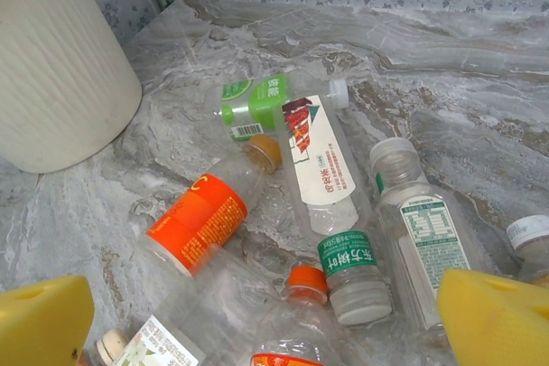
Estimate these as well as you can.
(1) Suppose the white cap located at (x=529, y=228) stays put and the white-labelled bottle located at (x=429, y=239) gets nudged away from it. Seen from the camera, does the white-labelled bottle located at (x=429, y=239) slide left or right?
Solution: left
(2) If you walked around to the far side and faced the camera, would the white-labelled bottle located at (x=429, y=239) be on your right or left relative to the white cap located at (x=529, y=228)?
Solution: right
